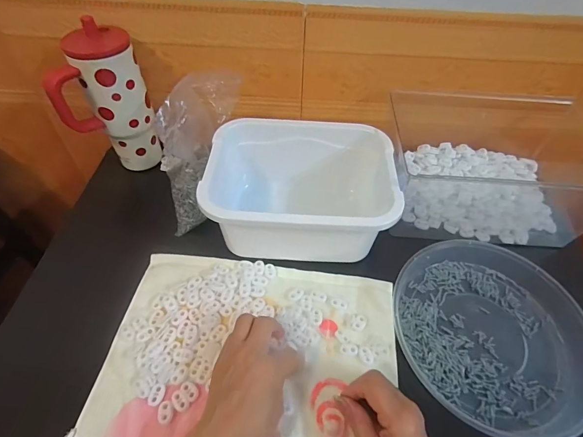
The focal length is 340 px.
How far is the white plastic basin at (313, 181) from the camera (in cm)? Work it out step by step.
Opposite edges: (196, 194), (403, 194)
Physical size ≈ 30.3 cm
Size in pixels = 403 − 196 = 207 px
Distance = focal length × physical size ÷ size in pixels = 340 × 30.3 ÷ 207 = 49.8 cm
